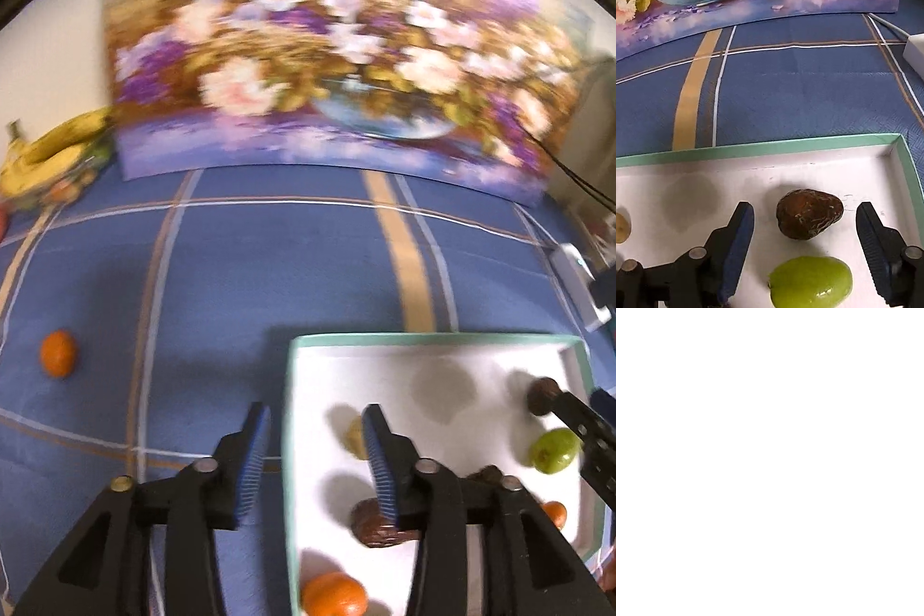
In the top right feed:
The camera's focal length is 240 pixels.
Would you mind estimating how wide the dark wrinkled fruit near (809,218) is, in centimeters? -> About 4.2 centimeters.
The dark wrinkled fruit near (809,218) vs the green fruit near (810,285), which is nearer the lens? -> The green fruit.
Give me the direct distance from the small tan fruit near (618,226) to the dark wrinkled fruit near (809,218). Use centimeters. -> About 16.3 centimeters.
